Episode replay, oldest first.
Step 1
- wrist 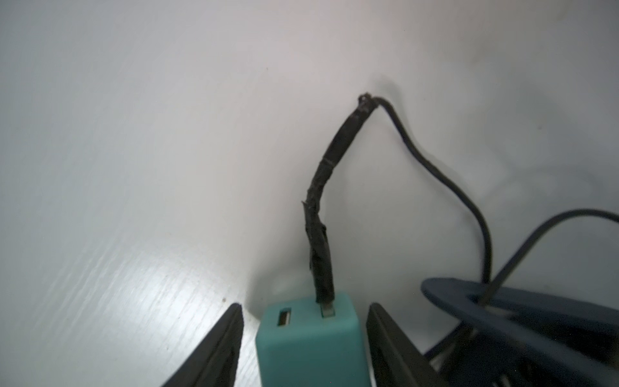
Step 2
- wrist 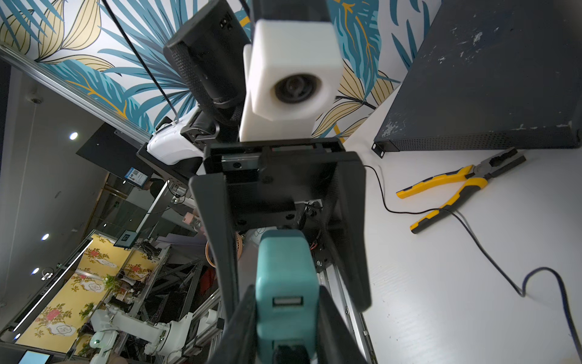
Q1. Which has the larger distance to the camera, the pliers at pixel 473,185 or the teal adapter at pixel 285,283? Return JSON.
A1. {"estimate": "pliers"}

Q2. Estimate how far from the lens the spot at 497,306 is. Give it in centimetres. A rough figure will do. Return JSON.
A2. {"estimate_cm": 24}

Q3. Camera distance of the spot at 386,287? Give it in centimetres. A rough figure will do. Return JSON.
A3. {"estimate_cm": 35}

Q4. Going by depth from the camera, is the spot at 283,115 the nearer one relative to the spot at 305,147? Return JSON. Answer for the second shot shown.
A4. {"estimate": true}

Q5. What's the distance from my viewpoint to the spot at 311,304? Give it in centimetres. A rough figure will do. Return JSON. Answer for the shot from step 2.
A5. {"estimate_cm": 8}

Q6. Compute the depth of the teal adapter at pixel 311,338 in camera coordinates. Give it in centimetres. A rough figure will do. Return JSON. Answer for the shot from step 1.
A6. {"estimate_cm": 8}

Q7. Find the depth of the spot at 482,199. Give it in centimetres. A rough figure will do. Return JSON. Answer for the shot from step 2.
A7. {"estimate_cm": 30}

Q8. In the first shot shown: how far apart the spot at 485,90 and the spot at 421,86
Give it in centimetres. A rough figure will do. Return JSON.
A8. {"estimate_cm": 3}

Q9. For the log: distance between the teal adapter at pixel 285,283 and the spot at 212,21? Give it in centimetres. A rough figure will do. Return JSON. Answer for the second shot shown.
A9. {"estimate_cm": 16}

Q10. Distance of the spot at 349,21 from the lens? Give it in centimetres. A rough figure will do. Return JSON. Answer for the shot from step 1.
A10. {"estimate_cm": 10}

